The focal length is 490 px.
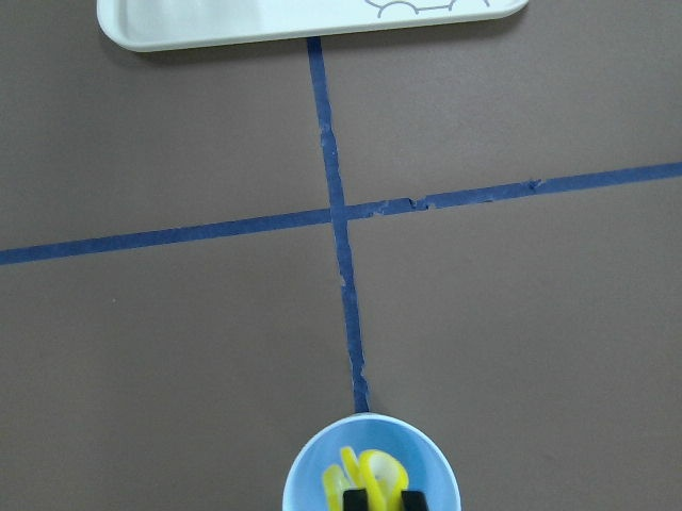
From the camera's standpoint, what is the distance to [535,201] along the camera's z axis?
321 mm

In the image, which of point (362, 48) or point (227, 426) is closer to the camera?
point (227, 426)

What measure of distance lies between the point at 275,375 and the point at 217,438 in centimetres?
5.1

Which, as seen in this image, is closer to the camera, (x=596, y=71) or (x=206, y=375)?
(x=206, y=375)

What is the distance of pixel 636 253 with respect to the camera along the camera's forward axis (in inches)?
12.32

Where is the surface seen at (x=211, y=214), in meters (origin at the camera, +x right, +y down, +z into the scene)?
(-0.086, -0.026, 0.326)

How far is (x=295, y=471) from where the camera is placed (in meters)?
0.218

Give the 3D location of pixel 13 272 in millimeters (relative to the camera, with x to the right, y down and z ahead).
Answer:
(-216, 12, 323)

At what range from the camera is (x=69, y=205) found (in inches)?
12.99

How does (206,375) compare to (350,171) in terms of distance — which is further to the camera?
(350,171)

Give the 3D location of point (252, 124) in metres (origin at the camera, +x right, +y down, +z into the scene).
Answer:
(-0.062, -0.089, 0.337)

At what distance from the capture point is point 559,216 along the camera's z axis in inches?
12.54

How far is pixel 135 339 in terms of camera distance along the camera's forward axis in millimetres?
313

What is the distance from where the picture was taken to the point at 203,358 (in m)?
0.309

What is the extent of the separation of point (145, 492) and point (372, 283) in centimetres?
18.7

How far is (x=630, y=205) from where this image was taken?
0.318m

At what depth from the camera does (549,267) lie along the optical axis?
1.027ft

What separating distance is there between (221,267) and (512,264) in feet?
0.613

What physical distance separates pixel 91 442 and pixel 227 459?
0.281 feet

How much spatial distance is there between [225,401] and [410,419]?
114 mm

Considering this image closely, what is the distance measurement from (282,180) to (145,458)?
0.194 meters
